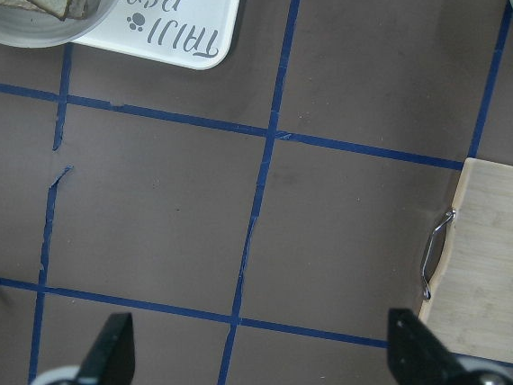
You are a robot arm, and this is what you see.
Query: My fingers vs the plate at (x=46, y=36): how far apart, left to right?
[A] 7.4 inches right
[B] 7.4 inches left
Result: B
Query: The plate at (x=46, y=36) is how far from the camera?
[A] 15.8 inches
[B] 32.0 inches
[C] 7.8 inches
Result: A
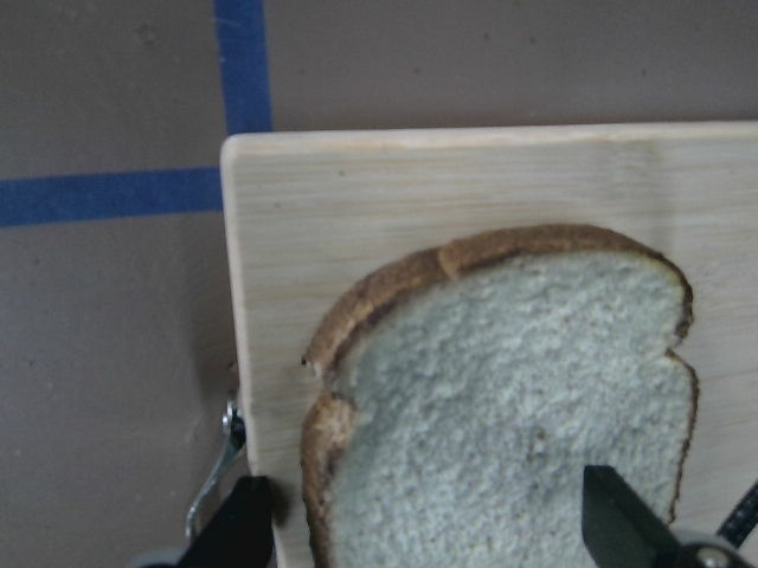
Query: My fingers vs the bread at (x=511, y=391): how far apart, left to right?
Result: 0.7 inches right
Query: The bread at (x=511, y=391) is how far from the camera?
[A] 2.6 inches
[B] 5.1 inches
Result: B
